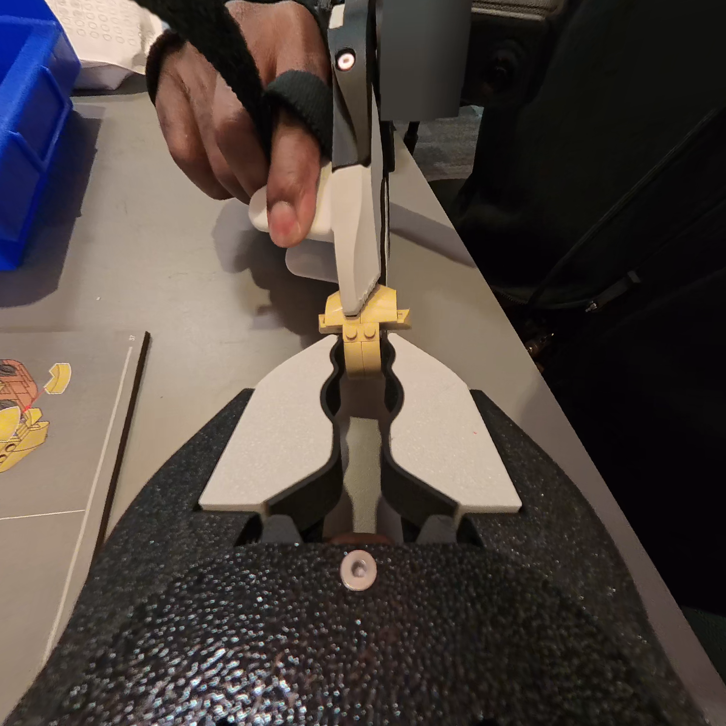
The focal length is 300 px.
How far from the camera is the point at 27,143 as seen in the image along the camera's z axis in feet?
0.581

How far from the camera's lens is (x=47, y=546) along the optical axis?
12.6 cm

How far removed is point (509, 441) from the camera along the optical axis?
0.077m

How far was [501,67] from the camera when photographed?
0.500ft

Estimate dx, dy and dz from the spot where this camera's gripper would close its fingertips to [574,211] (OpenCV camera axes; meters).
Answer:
(0.142, -0.090, 0.061)

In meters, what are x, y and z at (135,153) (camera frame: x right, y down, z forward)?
(-0.187, -0.172, 0.250)

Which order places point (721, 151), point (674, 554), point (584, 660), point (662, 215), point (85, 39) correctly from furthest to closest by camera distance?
point (85, 39) → point (674, 554) → point (662, 215) → point (721, 151) → point (584, 660)

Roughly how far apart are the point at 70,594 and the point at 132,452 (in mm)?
56

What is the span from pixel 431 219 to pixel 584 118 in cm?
11.4

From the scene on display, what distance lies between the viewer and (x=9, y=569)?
121mm

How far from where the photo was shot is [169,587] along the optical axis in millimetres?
47

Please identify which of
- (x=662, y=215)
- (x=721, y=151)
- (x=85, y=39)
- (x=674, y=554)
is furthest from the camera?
(x=85, y=39)

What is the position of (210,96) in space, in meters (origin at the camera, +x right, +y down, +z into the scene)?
(-0.066, -0.116, 0.132)

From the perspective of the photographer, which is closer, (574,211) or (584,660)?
(584,660)

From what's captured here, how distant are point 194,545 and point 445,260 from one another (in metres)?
0.244

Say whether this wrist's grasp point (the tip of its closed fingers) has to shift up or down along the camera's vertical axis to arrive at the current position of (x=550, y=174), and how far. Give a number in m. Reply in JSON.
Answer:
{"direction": "up", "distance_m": 0.120}

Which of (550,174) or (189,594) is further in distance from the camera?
(550,174)

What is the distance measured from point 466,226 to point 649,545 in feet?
0.901

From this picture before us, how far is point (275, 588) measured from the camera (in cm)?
4.7

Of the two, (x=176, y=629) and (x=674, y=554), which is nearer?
(x=176, y=629)

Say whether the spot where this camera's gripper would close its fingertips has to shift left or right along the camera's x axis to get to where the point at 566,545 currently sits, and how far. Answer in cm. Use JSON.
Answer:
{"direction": "right", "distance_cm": 3.8}

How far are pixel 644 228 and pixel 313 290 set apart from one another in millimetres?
195

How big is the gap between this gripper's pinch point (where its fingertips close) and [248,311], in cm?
9.4

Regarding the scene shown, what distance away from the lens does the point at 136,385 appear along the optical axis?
6.50 inches

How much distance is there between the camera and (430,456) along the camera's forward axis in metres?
0.073

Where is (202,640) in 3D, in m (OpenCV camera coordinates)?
(-0.022, 0.038, 0.042)

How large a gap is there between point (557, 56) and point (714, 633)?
42.2 cm
